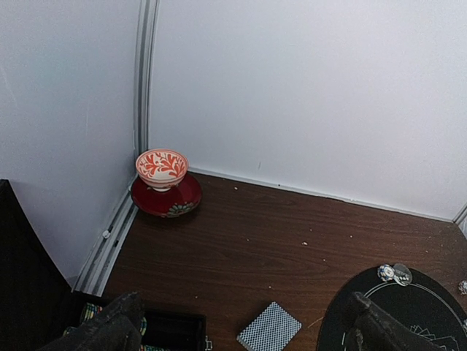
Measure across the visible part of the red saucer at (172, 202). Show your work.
Real size ≈ 14.9 cm
Edges: (133, 198), (201, 193)
Size in the image = √((201 - 133)² + (198 - 193)²) = 68 px
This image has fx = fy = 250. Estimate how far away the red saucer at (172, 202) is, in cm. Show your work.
Distance = focal length × real size / size in the image = 250 × 14.9 / 68 = 54.8 cm
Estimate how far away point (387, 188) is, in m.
0.656
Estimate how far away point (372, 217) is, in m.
0.626
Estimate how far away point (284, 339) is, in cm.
31.5
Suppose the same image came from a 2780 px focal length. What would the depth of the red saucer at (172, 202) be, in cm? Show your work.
Distance = focal length × real size / size in the image = 2780 × 14.9 / 68 = 609.1 cm
